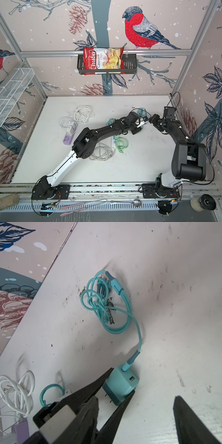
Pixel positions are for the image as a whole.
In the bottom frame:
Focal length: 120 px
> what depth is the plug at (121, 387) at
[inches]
Approx. 7.3 in
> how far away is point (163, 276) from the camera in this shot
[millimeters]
Approx. 165 mm
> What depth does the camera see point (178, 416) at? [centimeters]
Approx. 7.7 cm
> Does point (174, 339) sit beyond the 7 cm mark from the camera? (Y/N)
Y
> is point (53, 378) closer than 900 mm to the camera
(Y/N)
Y
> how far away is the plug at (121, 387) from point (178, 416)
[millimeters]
Approx. 114 mm
